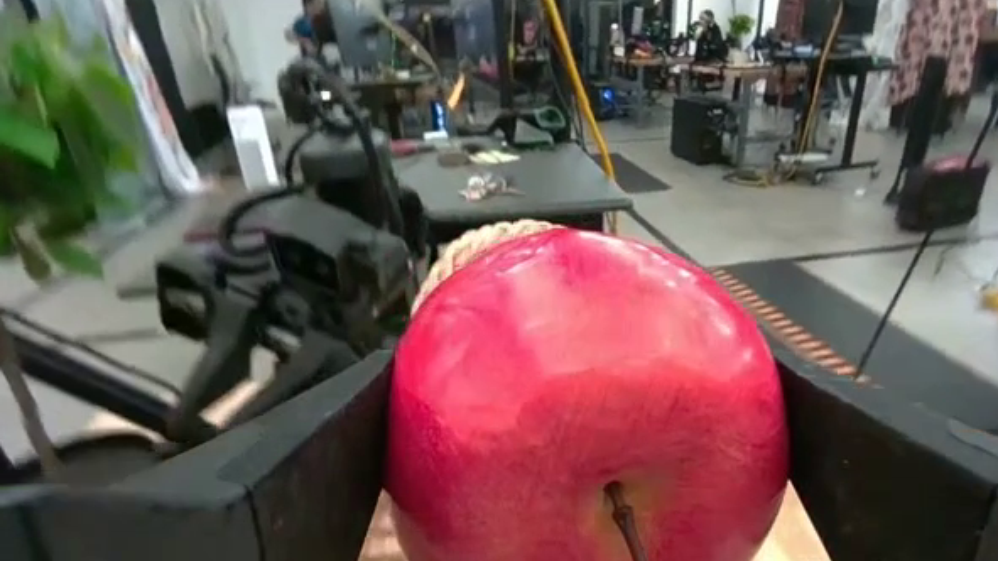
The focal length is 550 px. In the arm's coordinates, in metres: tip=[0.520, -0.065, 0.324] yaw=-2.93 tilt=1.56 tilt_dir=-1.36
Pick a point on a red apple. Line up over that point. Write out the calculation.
Red apple: pixel (586, 381)
Where the gripper would land: (589, 369)
Offset right in the image: about -0.003 m
Offset up in the image: about -0.026 m
Image right, in the arm's axes = (cos(yaw), sin(yaw)) = (cos(-2.93), sin(-2.93)) = (-0.978, -0.210)
Image up, in the arm's axes = (-sin(yaw), cos(yaw)) = (0.210, -0.978)
Move = offset right * image right + offset up * image up = -0.003 * (-0.978, -0.210) + (-0.026) * (0.210, -0.978) = (-0.003, 0.026) m
Goal = tip + move = (0.520, -0.065) + (-0.003, 0.026) = (0.517, -0.039) m
Length of the move = sqrt((-0.003)^2 + 0.026^2) = 0.026 m
Lined up before moving (within 0.02 m)? 0.026 >= 0.02, so no
